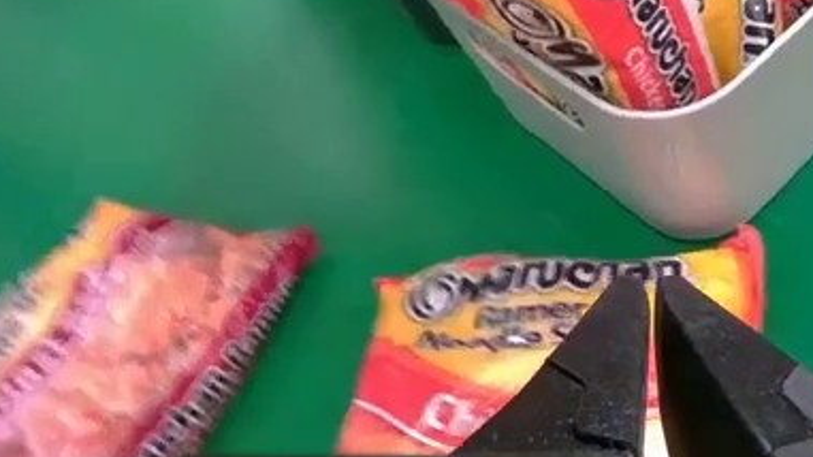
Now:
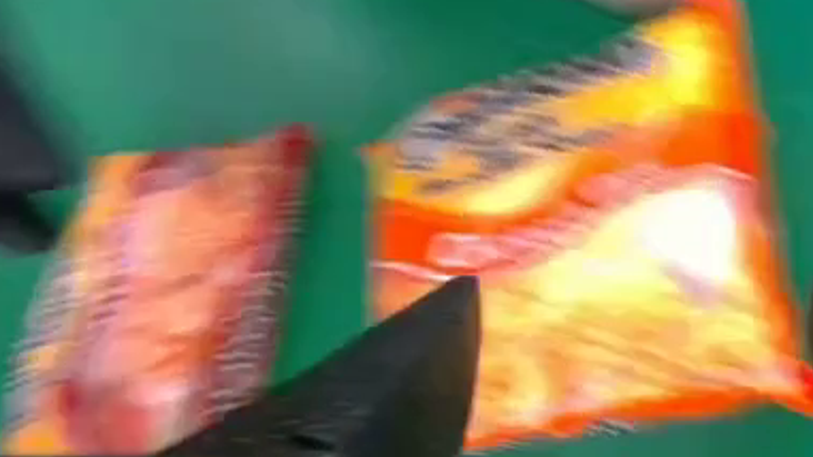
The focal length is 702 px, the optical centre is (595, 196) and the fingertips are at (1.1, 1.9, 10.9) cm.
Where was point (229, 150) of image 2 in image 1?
[232, 236]
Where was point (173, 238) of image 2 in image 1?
[145, 307]
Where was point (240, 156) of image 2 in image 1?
[241, 246]
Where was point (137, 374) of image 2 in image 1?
[47, 444]
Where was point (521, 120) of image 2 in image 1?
[542, 301]
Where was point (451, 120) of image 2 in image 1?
[472, 280]
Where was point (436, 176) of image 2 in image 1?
[443, 330]
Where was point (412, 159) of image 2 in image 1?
[424, 306]
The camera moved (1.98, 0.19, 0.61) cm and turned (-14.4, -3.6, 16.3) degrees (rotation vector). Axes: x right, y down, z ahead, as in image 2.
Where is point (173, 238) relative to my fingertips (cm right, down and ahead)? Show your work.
In image 1: (145, 307)
Lens distortion: small
With the camera's turn undone = (145, 307) rotated by (14.4, 3.6, -16.3) degrees = (237, 239)
Parallax in x = 237 - 173 = 64 px
Pixels from centre = 237 - 595 = -358 px
Depth = (focal length · move right - pixels from centre · move ahead) / parallax = (702 · 1.98 - (-358) · 0.61) / 64 = (1389.96 - (-218.38)) / 64 = 1608.34 / 64 = 25.1 cm
Right of the camera ≈ -15.2 cm
Down from the camera ≈ 1.5 cm
Offset = (right, down, depth) - fingertips = (-15.2, 1.5, 25.1) - (1.1, 1.9, 10.9) = (-16.3, -0.4, 14.2) cm
Between the fingers? no
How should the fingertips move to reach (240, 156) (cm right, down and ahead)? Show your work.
In image 1: (241, 246)
Lens distortion: small
With the camera's turn undone = (241, 246) rotated by (14.4, 3.6, -16.3) degrees = (298, 161)
Parallax in x = 298 - 240 = 58 px
Pixels from centre = 298 - 595 = -297 px
Depth = (focal length · move right - pixels from centre · move ahead) / parallax = (702 · 1.98 - (-297) · 0.61) / 58 = (1389.96 - (-181.17)) / 58 = 1571.13 / 58 = 27.1 cm
Right of the camera = (x - centre x) · depth / focal length = (240 - 595) · 27.1 / 702 = -13.7 cm
Down from the camera = (y - centre y) · depth / focal length = (156 - 196) · 27.1 / 702 = -1.5 cm
Offset = (right, down, depth) - fingertips = (-13.7, -1.5, 27.1) - (1.1, 1.9, 10.9) = (-14.8, -3.4, 16.2) cm
Between the fingers? no
